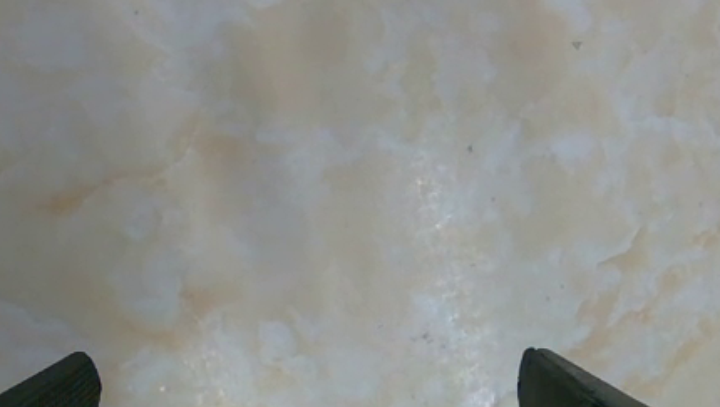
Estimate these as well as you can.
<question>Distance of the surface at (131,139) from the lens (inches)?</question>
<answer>10.0 in.</answer>
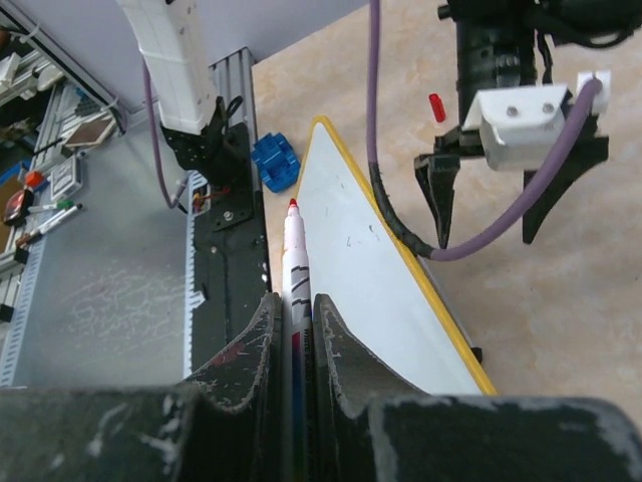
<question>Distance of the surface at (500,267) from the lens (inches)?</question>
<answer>17.2 in.</answer>
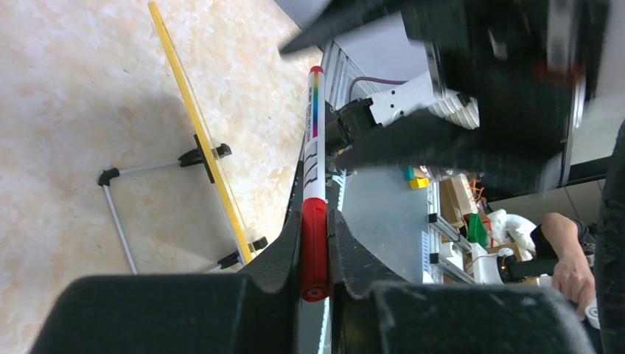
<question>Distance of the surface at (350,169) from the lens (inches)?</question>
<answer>8.0 in.</answer>
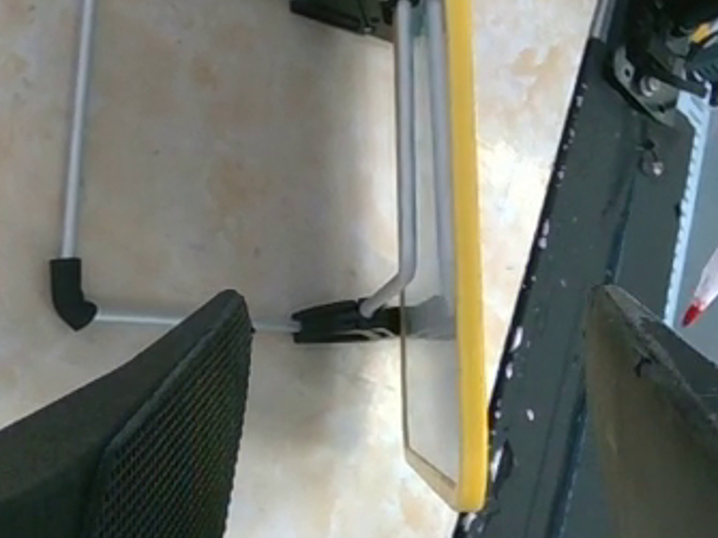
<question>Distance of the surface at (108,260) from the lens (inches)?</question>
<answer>13.7 in.</answer>
